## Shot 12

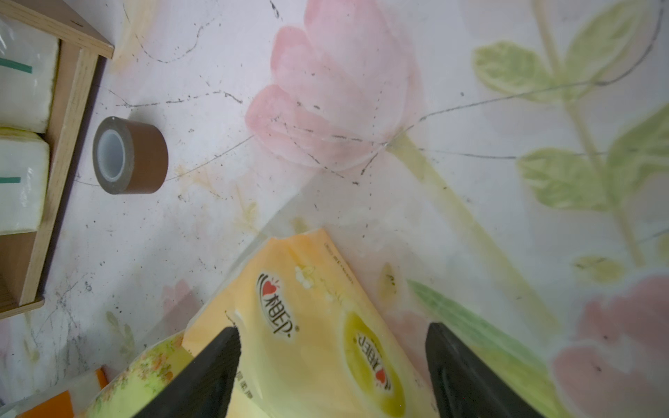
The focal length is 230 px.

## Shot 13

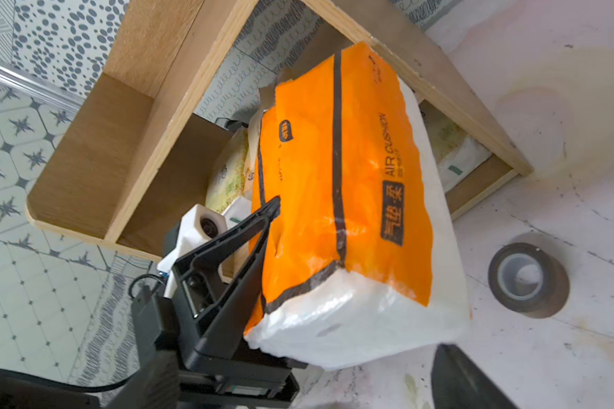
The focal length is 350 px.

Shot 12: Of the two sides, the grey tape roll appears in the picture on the left.
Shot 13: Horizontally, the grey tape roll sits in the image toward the right.
